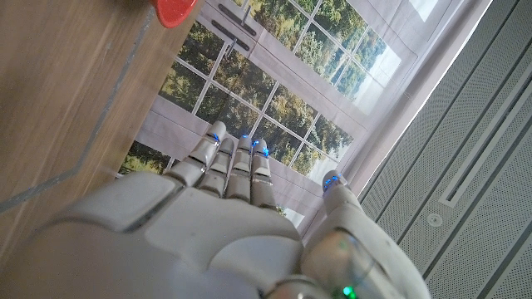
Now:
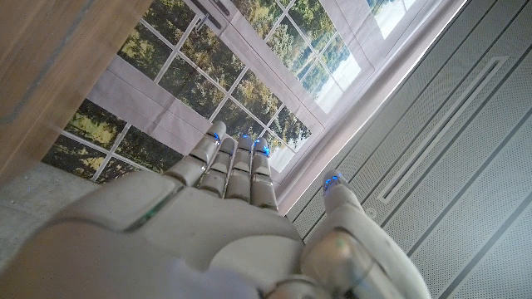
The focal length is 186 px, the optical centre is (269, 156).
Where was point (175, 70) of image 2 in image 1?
[210, 98]
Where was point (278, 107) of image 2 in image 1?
[313, 117]
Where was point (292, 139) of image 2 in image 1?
[332, 149]
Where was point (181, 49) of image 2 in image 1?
[214, 77]
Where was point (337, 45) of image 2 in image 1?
[371, 39]
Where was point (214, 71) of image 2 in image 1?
[247, 92]
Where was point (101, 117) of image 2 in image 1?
[148, 155]
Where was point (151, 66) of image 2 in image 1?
[188, 100]
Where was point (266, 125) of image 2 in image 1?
[303, 138]
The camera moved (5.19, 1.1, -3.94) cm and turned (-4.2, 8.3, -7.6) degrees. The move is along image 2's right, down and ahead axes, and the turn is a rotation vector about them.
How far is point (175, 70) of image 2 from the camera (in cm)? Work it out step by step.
Same point in image 1: (210, 98)
Lens distortion: small, but non-square pixels can throw off triangulation
Depth ~ 59.2 cm
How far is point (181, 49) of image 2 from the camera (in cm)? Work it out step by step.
Same point in image 1: (214, 77)
Lens distortion: small, but non-square pixels can throw off triangulation
Depth ~ 57.7 cm
